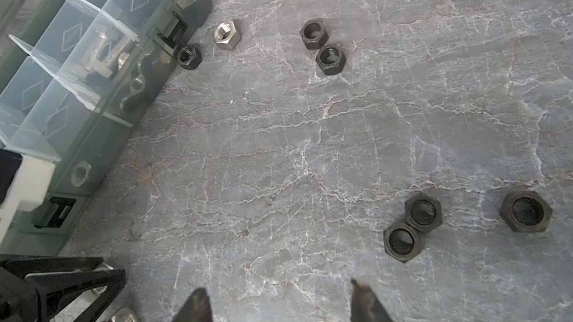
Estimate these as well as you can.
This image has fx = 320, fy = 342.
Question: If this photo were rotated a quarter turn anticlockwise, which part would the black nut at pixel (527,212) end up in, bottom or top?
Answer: top

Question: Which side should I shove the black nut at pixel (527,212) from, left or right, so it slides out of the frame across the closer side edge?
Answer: left

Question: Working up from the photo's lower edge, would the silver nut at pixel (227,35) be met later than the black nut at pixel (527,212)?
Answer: yes

